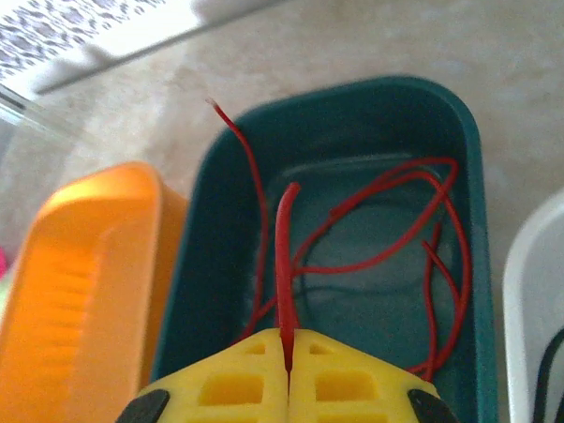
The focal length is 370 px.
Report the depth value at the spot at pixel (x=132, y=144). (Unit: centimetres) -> 40.7
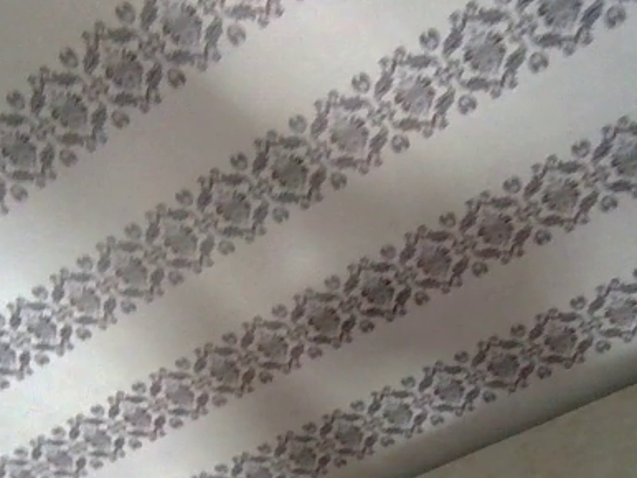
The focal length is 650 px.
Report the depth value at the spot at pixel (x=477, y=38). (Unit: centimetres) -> 47.8
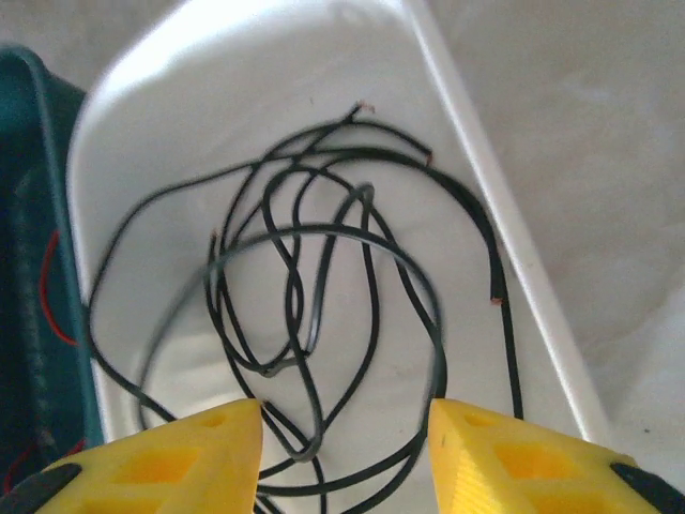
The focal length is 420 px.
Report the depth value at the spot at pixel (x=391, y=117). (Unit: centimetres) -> 18.7
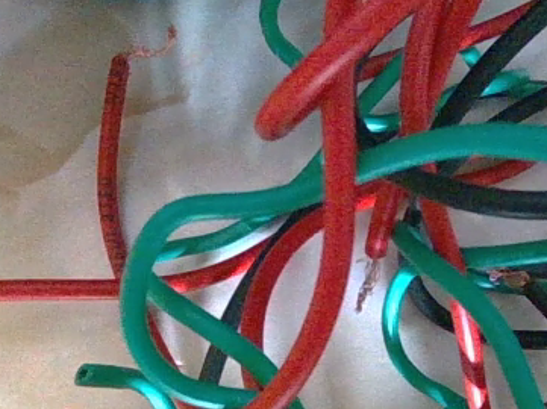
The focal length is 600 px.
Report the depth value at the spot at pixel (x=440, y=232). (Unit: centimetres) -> 7.8
